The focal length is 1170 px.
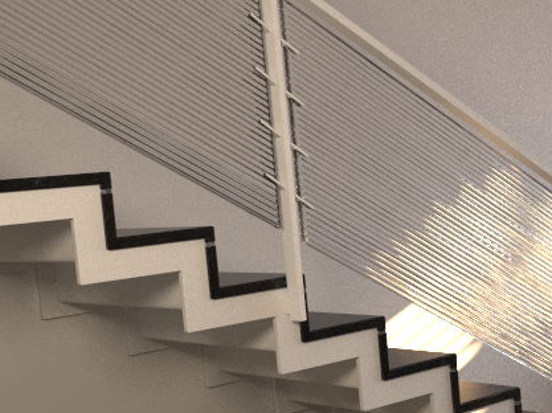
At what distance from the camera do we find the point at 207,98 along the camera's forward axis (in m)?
3.21

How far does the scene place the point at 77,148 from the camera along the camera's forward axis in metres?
4.03

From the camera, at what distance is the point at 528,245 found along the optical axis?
3.95 metres

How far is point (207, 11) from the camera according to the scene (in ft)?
10.5

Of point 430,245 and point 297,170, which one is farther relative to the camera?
point 430,245

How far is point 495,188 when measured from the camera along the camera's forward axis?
3.86 metres

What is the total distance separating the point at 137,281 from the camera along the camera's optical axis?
11.5ft

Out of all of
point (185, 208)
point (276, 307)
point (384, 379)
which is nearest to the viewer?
point (276, 307)

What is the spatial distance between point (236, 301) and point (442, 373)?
2.76 ft

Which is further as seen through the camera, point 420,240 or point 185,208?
point 185,208

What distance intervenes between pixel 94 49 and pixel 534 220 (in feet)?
5.56

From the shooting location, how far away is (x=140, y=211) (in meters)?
4.16

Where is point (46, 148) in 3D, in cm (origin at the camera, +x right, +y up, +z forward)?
(-74, 19, 397)

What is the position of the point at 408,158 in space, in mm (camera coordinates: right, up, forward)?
(411, 150, 3630)

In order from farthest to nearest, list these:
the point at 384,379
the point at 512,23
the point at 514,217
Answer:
the point at 512,23
the point at 514,217
the point at 384,379

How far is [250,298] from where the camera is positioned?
10.9 ft

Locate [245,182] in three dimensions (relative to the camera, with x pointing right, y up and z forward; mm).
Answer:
(-81, 67, 3269)

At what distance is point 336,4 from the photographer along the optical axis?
4.71 m

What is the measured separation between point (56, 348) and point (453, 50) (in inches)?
86.2

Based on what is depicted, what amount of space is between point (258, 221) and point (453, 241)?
96cm

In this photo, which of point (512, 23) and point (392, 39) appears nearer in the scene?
point (392, 39)

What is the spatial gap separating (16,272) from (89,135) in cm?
52

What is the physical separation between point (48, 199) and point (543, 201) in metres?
1.79
